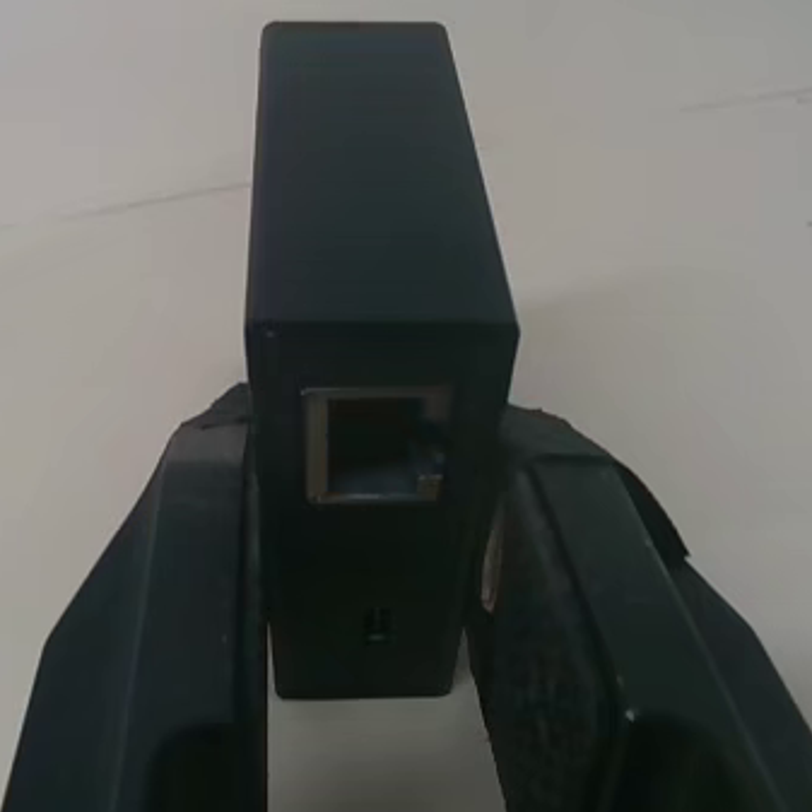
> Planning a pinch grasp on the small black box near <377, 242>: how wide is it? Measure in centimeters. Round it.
around 2 cm
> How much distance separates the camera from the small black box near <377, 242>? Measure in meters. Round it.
around 0.08 m
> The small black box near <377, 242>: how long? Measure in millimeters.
around 70 mm
